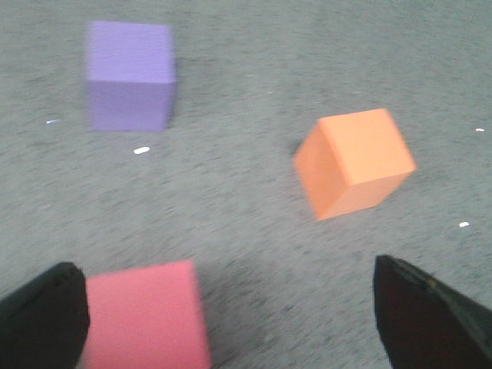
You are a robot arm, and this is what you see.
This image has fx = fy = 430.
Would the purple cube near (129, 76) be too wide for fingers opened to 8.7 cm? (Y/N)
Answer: N
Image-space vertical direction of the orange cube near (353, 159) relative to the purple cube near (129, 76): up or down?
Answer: Down
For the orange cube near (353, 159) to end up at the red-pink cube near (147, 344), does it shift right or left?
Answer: Left
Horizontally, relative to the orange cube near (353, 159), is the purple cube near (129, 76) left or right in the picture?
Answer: Left
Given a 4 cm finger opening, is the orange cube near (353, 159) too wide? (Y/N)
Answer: Y
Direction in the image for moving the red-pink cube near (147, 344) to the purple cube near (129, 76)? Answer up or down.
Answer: Up
